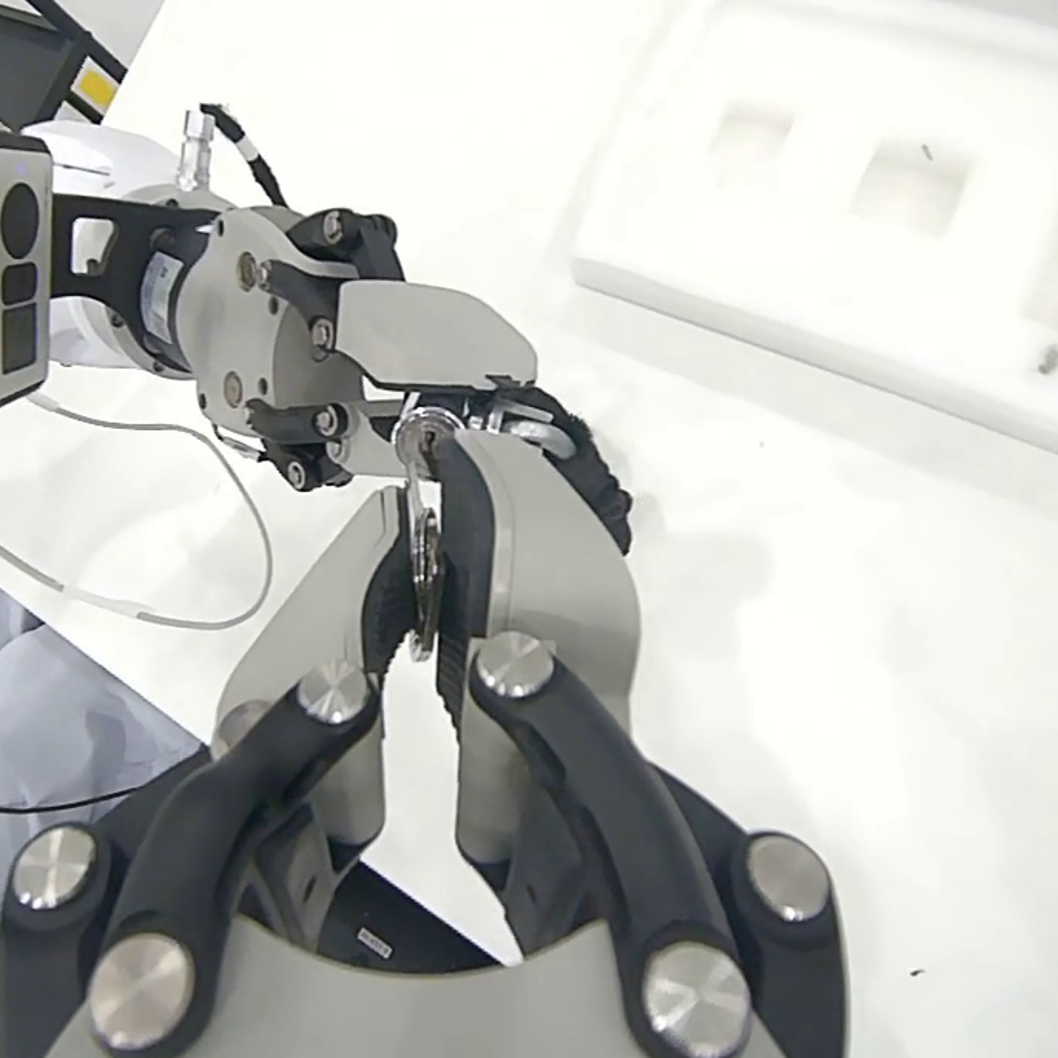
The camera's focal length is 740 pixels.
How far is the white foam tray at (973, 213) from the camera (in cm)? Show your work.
True span ≈ 20.7 cm
Edge pixels: (854, 375), (980, 13)
Span in the image = √((980 − 854)² + (375 − 13)²) = 383 px
Distance = focal length × true span / span in the image = 740 × 20.7 / 383 = 40.0 cm
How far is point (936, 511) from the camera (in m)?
0.384
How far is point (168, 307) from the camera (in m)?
0.260
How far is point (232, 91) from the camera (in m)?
0.581
